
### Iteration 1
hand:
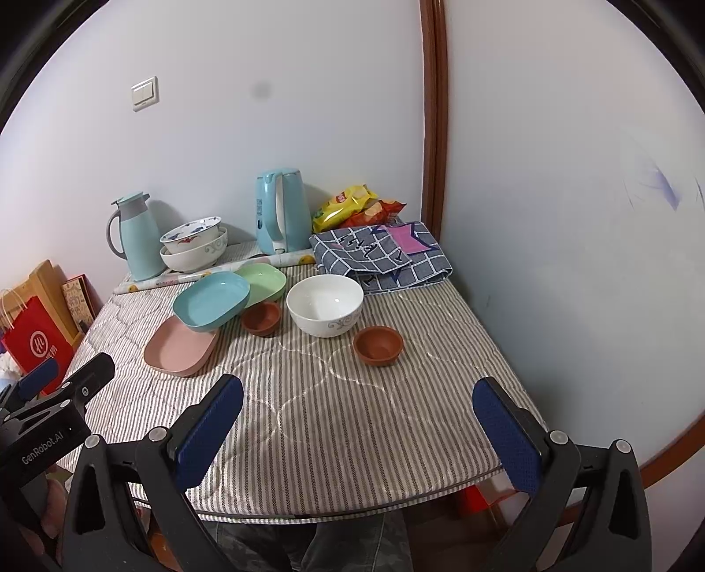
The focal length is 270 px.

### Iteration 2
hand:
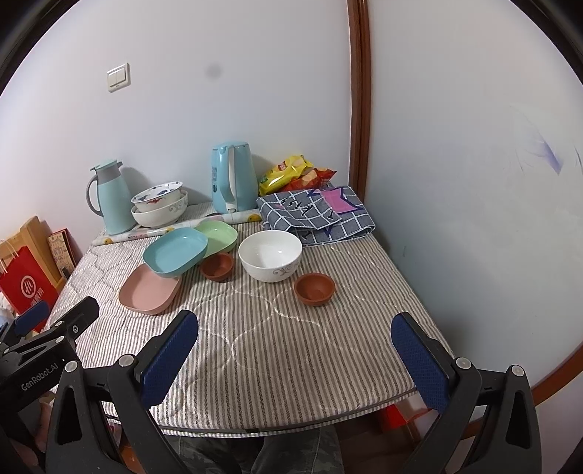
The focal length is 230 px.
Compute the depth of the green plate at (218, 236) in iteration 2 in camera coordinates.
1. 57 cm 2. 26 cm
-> 1
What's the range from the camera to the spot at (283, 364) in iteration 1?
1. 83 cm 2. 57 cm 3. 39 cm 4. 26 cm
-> 3
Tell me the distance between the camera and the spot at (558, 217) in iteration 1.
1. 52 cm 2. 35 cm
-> 2
